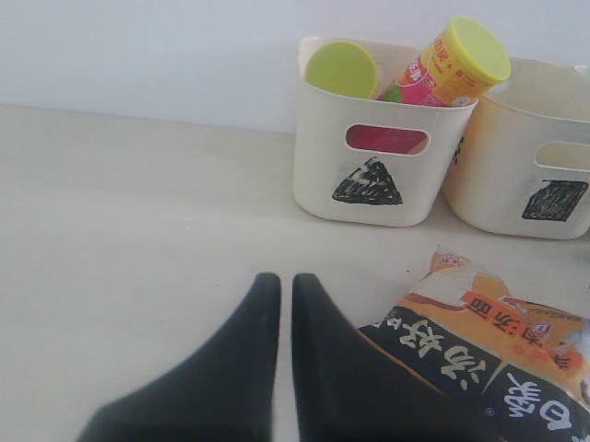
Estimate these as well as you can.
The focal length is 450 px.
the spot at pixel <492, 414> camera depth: 24.6 cm
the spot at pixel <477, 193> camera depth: 48.7 cm
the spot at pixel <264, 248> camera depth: 44.3 cm
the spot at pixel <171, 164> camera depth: 56.3 cm
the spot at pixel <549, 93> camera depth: 60.8 cm
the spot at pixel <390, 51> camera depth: 60.9 cm
